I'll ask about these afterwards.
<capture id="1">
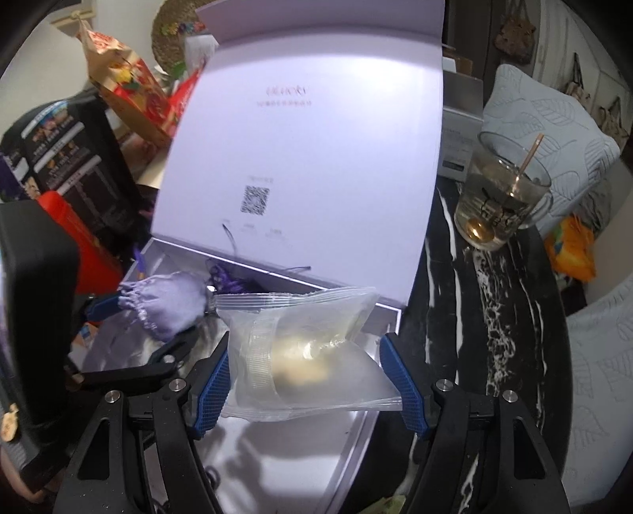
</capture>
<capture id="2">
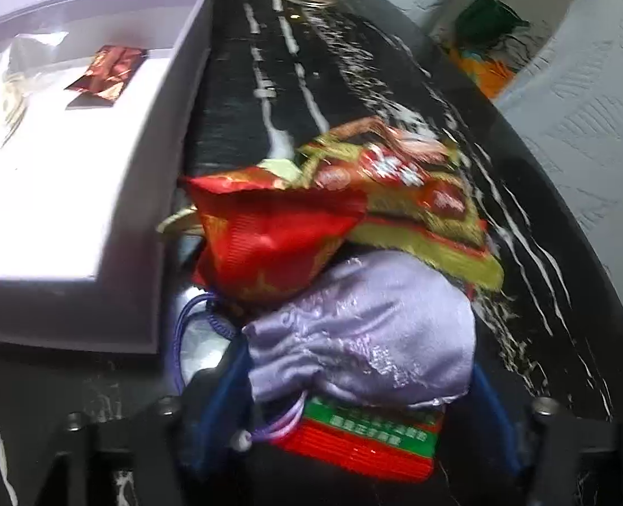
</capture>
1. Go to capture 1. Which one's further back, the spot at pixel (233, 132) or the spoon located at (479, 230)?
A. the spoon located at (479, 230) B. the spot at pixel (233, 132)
A. the spoon located at (479, 230)
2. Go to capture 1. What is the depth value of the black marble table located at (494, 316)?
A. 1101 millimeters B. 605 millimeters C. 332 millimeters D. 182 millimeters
D. 182 millimeters
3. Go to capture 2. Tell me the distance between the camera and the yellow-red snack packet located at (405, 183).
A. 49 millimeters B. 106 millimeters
B. 106 millimeters
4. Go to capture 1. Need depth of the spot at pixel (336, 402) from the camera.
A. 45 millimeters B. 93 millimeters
B. 93 millimeters
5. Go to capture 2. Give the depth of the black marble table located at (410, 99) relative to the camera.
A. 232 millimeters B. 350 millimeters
A. 232 millimeters
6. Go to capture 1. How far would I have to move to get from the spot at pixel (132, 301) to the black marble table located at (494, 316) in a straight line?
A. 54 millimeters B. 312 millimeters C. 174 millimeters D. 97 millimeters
B. 312 millimeters
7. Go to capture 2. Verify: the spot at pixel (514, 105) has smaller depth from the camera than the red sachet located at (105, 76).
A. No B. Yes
A. No
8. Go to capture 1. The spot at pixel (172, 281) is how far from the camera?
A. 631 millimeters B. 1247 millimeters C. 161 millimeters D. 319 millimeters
C. 161 millimeters
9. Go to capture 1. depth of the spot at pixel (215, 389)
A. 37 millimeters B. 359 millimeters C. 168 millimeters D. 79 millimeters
D. 79 millimeters
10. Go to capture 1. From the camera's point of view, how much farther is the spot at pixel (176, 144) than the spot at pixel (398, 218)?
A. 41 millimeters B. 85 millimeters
A. 41 millimeters
